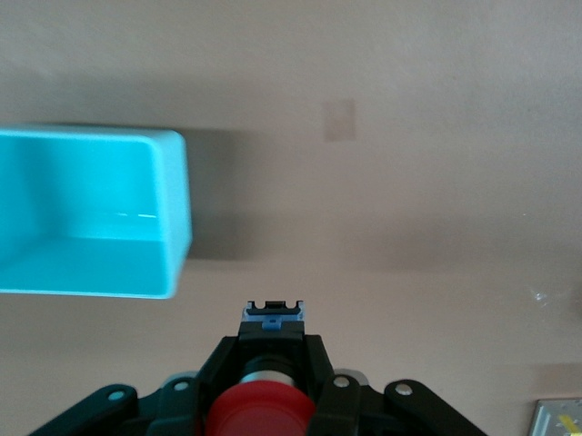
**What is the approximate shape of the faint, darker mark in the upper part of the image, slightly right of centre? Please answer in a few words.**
Roughly square.

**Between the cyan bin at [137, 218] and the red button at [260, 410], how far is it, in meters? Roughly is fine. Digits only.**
0.23

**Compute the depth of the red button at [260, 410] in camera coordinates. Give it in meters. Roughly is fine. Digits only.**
0.11

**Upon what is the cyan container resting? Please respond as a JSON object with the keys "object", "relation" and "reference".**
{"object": "cyan container", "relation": "on", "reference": "plain greyish-beige surface"}

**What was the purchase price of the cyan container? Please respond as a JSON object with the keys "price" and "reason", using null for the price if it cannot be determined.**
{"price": null, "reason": "The purchase price cannot be determined from the photograph."}

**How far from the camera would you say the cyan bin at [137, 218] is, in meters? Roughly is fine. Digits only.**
0.29

